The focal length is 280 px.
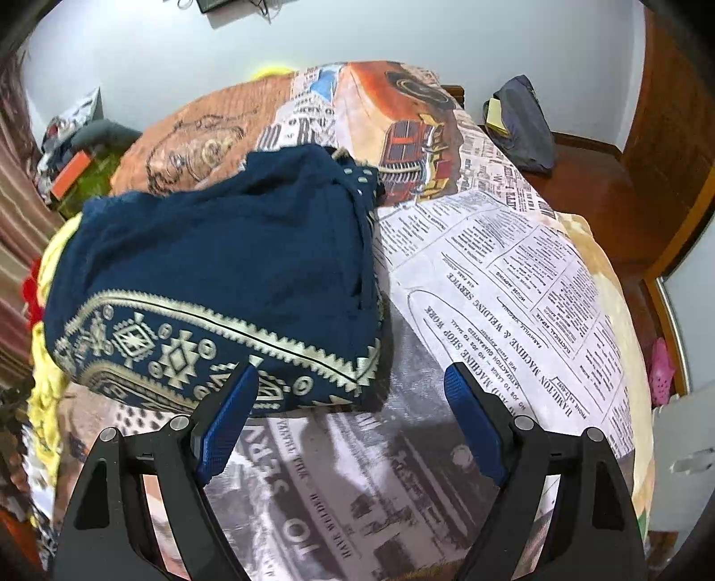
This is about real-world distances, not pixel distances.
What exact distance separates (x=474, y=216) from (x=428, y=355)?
0.129m

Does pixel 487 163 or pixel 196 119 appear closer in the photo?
pixel 487 163

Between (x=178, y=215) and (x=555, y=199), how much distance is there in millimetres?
1296

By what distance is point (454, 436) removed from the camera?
13.3 centimetres

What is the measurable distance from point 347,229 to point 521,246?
5.65 inches

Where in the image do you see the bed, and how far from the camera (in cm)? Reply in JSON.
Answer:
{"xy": [514, 277], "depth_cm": 17.1}

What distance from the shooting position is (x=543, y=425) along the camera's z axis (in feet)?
0.378

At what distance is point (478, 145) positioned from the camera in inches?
12.90

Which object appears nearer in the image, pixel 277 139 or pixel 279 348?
pixel 279 348

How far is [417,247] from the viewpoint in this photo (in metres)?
0.207

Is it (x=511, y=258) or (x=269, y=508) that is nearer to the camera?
(x=269, y=508)

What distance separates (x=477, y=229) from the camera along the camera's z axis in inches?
8.01

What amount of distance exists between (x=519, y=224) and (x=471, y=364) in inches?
5.69

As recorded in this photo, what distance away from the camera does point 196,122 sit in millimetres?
441

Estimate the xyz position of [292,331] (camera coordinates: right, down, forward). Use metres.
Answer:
(-0.032, 0.021, 0.153)

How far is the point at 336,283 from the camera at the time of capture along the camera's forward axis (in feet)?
0.522

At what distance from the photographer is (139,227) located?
0.189 meters

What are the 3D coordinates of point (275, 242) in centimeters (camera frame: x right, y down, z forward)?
(-5.0, -3.6, 18.0)
